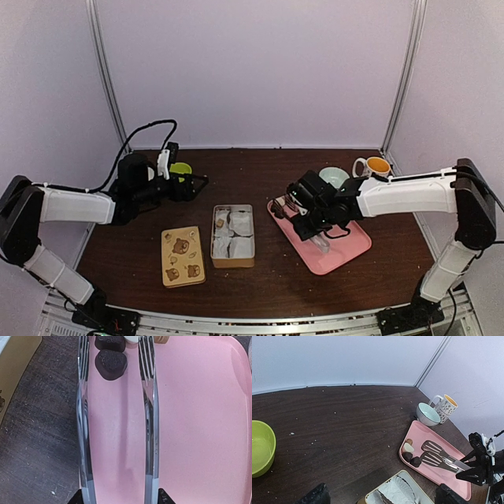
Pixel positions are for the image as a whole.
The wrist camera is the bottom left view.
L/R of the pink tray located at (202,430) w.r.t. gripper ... Right
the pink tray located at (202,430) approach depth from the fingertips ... 7.9 cm
